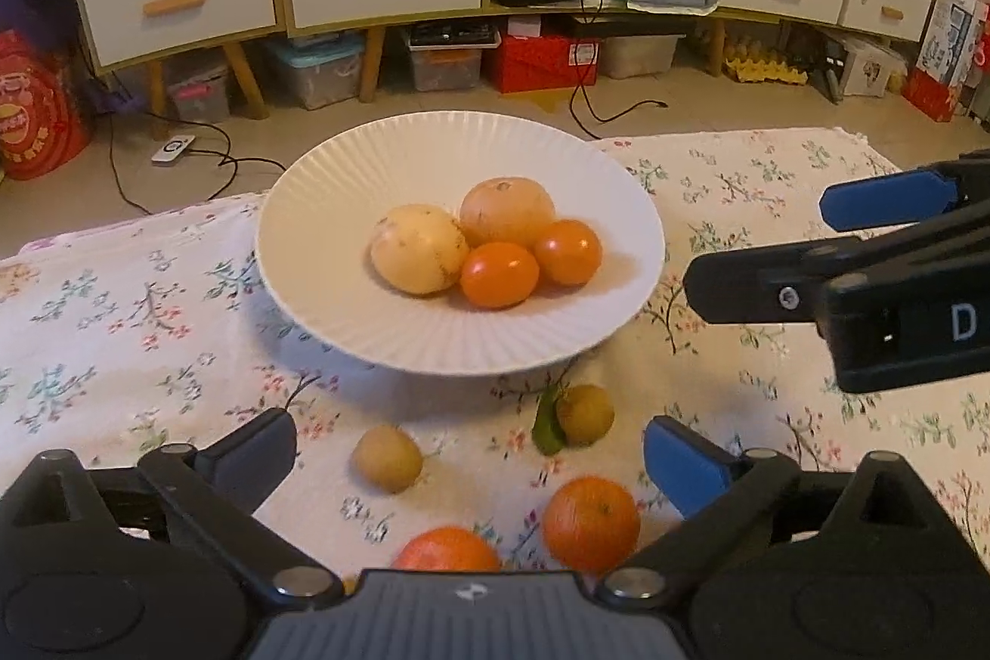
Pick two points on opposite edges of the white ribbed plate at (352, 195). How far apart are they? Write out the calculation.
True span ≈ 20.8 cm
Opposite edges: (255, 244), (666, 244)
Span in pixels = 666 - 255 = 411 px
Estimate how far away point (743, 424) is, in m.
0.241
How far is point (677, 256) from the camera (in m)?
0.324
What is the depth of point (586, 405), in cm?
23.5
